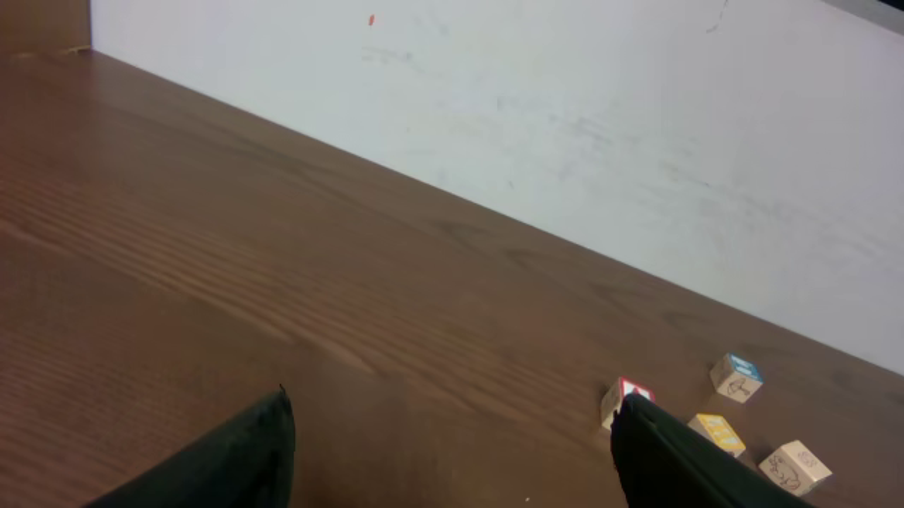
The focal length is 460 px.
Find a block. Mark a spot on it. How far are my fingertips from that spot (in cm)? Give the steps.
Where the fingertips would meet: pixel (450, 417), depth: about 9.5 cm
Block: pixel (736, 378), depth: about 43.5 cm
Forward = object depth - fingertip depth = 43.5 - 9.5 = 34.0 cm
Right of the fingertips: about 27.0 cm
Down from the fingertips: about 8.5 cm
Distance = sqrt(forward^2 + right^2 + down^2) = sqrt(34.0^2 + 27.0^2 + 8.5^2) = 44.2 cm
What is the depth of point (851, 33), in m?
0.472
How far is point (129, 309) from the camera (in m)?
0.290
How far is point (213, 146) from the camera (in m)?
0.501
